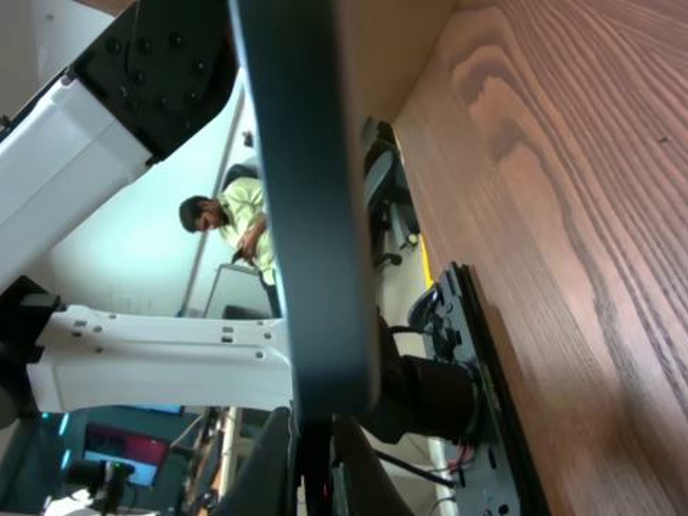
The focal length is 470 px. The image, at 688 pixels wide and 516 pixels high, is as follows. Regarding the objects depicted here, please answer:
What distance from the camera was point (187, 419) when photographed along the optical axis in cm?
190.0

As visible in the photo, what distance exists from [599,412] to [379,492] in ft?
1.006

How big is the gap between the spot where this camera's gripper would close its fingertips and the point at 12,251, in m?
0.236

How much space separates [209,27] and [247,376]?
0.716 ft

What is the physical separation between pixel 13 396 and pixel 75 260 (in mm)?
3053

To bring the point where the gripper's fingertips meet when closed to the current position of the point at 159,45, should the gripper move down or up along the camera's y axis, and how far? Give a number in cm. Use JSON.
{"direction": "up", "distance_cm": 12.8}

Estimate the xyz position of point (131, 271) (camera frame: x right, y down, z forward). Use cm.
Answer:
(-142.8, 9.1, 302.3)

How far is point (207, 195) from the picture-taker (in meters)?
2.654

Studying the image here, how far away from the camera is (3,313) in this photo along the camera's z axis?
29.6cm

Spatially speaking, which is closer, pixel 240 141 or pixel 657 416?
pixel 657 416

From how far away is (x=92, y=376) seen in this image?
0.973ft

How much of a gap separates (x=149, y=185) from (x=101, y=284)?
0.955 meters

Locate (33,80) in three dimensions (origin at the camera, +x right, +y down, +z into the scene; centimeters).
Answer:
(-160.3, -91.6, 227.7)

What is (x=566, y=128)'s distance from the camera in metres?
0.402

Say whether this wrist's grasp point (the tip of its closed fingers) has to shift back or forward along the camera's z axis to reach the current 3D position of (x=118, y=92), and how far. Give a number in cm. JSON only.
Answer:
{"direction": "forward", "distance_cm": 11.2}

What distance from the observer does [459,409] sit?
0.377 meters

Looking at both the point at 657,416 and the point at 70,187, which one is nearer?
the point at 70,187

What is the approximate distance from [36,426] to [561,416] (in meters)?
4.204

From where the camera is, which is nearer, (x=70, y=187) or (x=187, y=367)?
(x=70, y=187)

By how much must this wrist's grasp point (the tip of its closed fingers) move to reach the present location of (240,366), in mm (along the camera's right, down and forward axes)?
(-65, 39, 220)

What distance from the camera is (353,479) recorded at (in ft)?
0.208

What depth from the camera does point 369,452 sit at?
72 mm

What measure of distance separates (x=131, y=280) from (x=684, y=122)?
10.671 feet

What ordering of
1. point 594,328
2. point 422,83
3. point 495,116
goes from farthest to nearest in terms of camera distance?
point 422,83
point 495,116
point 594,328

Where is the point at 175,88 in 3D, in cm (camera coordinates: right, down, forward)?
(-7.7, -7.8, 20.8)

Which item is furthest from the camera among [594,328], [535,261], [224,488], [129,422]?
[129,422]

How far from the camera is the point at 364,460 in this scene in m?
0.069
